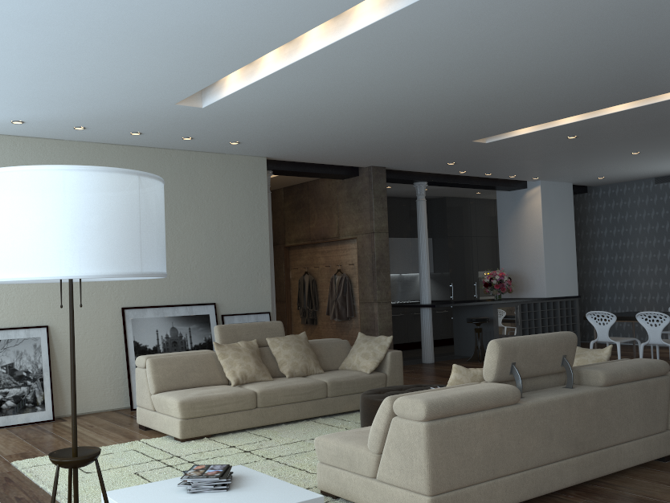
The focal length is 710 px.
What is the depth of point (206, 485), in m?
4.087
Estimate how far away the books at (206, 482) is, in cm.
409.3
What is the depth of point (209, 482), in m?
4.088
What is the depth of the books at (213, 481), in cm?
409.3
